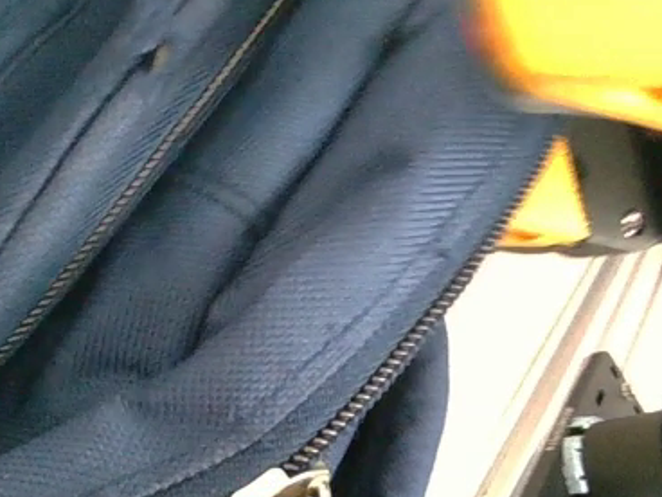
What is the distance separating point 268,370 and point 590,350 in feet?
1.568

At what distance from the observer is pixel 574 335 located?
0.506 metres

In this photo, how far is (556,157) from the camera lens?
5.37 inches

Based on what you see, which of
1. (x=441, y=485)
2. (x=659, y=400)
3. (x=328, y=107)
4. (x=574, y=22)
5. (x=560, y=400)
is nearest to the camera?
(x=574, y=22)

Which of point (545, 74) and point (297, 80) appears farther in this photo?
point (297, 80)

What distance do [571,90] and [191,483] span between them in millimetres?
57

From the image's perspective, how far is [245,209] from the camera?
0.111 metres

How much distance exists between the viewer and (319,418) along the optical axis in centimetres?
8.2

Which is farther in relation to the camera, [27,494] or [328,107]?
[328,107]

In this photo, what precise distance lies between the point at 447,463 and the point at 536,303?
0.161 meters

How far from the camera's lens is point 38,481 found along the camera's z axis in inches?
3.01

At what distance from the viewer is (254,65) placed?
0.122 metres

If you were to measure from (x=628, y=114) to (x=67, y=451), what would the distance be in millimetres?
70

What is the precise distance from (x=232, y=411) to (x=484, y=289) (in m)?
0.383

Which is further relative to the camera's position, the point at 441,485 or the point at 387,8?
the point at 441,485

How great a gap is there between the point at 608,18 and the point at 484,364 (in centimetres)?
37.3

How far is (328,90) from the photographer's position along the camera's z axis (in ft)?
0.384

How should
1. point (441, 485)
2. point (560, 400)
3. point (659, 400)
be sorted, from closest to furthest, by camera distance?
point (441, 485) < point (560, 400) < point (659, 400)

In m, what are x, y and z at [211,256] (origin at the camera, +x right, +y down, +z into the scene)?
(-0.019, 0.001, 0.109)

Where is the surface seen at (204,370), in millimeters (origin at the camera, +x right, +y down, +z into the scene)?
(-15, 15, 83)

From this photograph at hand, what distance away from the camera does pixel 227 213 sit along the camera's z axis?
11.1cm

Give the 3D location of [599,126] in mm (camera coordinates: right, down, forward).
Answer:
(51, -23, 140)

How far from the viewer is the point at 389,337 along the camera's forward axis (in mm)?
86
